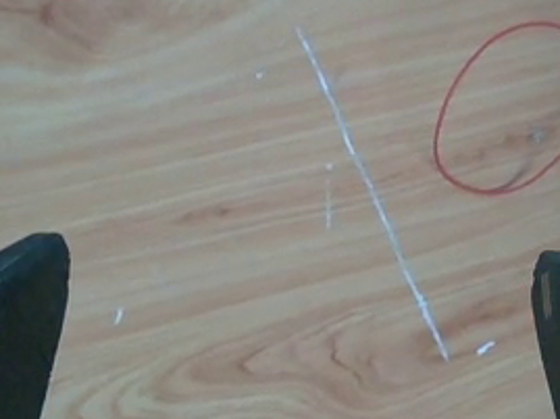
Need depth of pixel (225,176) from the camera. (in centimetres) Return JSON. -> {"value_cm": 37.1}
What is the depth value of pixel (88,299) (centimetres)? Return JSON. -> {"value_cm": 35.3}
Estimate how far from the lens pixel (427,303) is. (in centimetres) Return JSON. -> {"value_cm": 37.5}
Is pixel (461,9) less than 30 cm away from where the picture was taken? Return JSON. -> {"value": false}
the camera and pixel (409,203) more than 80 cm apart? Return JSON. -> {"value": false}
